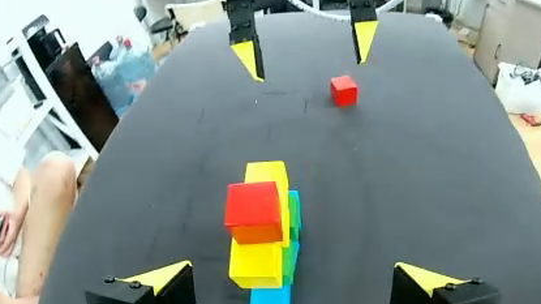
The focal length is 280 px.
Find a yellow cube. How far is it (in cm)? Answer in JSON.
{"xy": [257, 261], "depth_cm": 16.6}
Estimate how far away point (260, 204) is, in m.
0.161
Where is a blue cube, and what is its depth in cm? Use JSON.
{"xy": [266, 300], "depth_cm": 20.4}
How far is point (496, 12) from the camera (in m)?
1.287
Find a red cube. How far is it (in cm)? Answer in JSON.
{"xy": [254, 209], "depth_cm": 15.9}
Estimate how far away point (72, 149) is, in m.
1.453
